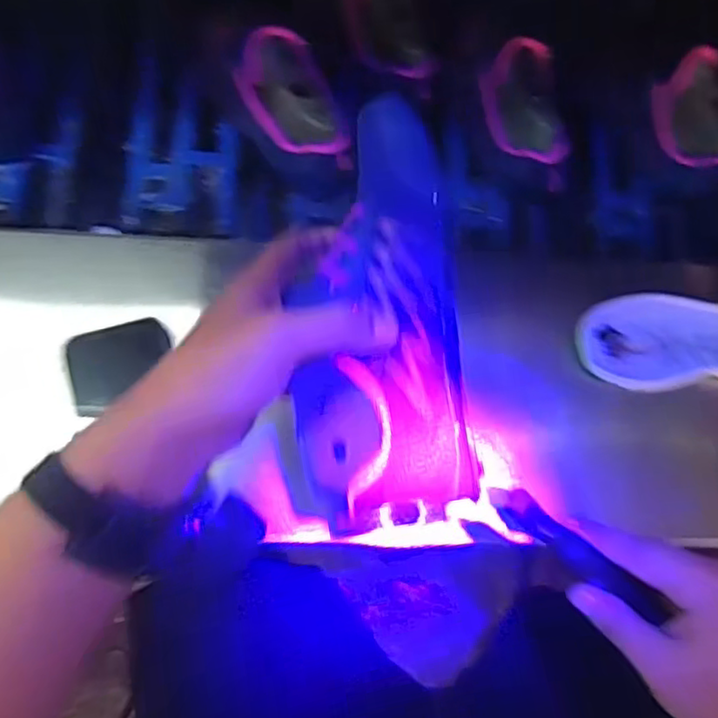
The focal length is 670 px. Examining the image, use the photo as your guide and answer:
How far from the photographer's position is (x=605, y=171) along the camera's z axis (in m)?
0.628

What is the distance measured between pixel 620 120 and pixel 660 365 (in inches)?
9.52

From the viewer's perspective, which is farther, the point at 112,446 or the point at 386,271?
the point at 386,271

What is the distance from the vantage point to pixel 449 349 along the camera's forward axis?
13.47 inches

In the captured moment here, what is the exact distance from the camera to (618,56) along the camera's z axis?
1.961 ft

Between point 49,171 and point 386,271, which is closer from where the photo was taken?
point 386,271

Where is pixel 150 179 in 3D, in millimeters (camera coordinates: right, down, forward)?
(-184, -159, 629)

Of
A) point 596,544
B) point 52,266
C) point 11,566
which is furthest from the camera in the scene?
point 52,266

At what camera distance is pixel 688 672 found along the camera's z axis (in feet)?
1.083

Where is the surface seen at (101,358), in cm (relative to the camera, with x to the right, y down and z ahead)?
(-19.6, 0.1, 54.0)

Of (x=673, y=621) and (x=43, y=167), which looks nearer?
(x=673, y=621)

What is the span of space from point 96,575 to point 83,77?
19.90 inches

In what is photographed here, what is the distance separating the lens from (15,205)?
62.7cm

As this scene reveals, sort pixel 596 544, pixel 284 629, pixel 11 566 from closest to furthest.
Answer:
pixel 11 566, pixel 596 544, pixel 284 629

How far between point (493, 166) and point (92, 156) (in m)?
0.363

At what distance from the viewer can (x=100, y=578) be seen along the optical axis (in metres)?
0.316

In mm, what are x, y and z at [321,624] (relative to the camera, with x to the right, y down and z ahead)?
(-38, 282, 704)

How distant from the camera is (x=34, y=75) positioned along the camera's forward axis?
2.103 feet

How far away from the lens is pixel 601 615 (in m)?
0.360

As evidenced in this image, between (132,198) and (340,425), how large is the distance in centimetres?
38.3

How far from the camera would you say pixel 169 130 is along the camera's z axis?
0.641 metres

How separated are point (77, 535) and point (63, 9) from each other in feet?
1.767

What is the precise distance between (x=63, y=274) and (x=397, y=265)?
366 mm
